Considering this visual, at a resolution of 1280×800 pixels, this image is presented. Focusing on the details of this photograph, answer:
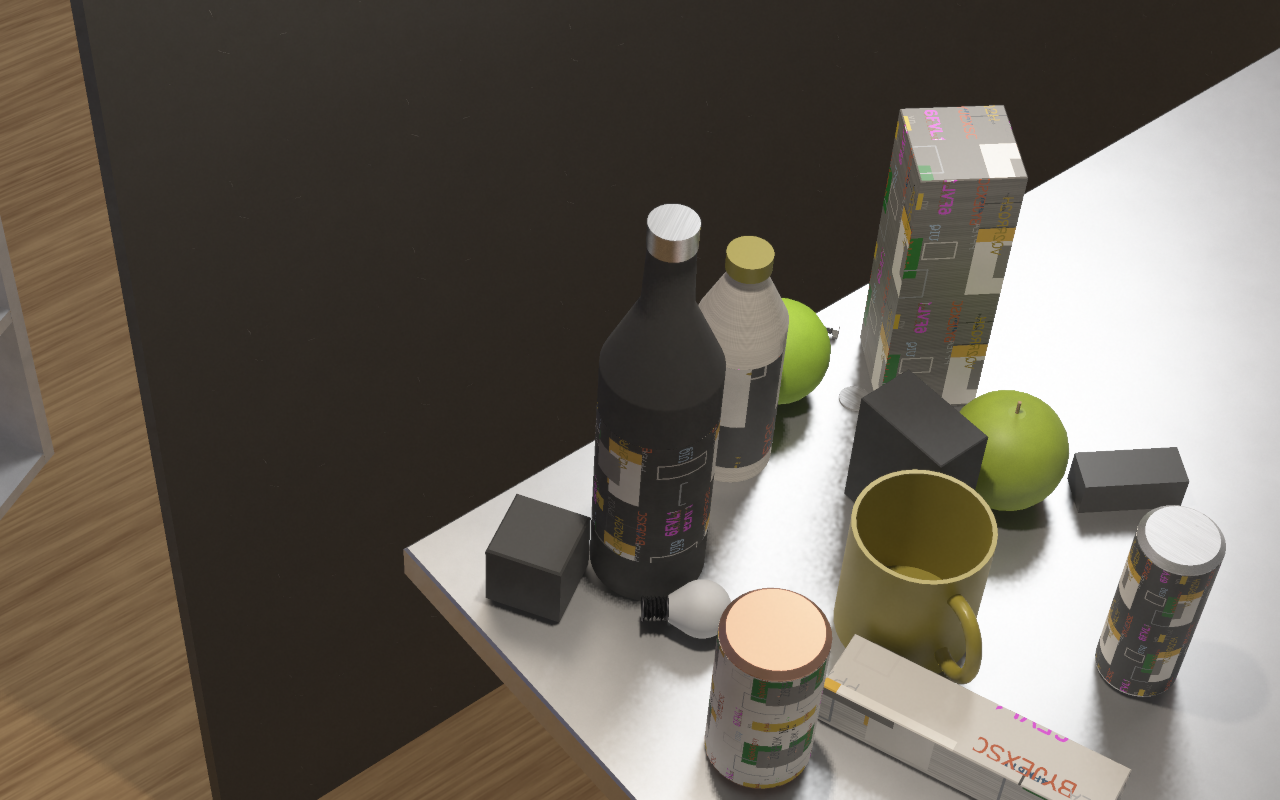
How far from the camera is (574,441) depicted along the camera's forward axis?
2.18 meters

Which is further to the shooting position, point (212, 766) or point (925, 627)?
point (212, 766)

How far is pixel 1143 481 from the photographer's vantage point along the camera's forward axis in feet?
4.88

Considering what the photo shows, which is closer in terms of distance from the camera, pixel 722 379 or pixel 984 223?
pixel 722 379

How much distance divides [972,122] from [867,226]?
0.85m

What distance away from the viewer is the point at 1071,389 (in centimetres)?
157.9

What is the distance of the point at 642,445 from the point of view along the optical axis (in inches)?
52.13

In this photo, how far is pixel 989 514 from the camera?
137.1 centimetres

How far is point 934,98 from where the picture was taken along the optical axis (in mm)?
2217

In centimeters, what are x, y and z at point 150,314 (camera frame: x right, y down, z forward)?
(-36.8, -6.4, 166.8)

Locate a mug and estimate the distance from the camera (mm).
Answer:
(921, 545), 1442 mm

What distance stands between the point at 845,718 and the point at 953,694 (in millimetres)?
68

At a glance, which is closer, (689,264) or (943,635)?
(689,264)

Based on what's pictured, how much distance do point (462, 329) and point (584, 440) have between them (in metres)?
0.29

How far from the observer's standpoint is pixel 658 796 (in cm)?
133.8

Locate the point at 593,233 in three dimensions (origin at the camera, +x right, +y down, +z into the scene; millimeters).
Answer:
(-41, -148, 1978)

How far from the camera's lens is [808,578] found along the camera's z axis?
1.46 meters

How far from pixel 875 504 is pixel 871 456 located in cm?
6.2

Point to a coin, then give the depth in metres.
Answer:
(852,397), 1.561 metres
